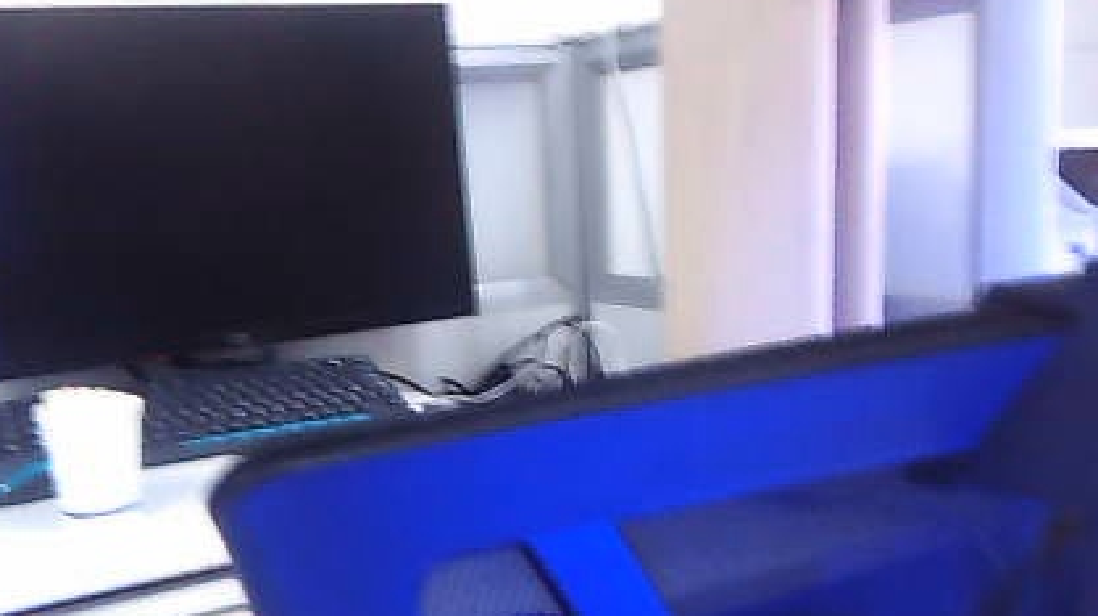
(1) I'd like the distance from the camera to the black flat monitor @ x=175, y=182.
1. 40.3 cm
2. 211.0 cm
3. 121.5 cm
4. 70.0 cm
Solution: 3. 121.5 cm
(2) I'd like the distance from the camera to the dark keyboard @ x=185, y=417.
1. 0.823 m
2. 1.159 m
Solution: 2. 1.159 m
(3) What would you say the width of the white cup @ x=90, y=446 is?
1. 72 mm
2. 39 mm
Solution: 1. 72 mm
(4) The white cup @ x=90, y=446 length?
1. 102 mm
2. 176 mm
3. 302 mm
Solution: 1. 102 mm
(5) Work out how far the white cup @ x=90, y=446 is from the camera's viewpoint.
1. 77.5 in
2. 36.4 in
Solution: 2. 36.4 in
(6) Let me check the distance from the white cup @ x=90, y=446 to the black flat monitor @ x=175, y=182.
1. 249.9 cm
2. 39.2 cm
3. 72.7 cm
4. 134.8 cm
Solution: 2. 39.2 cm
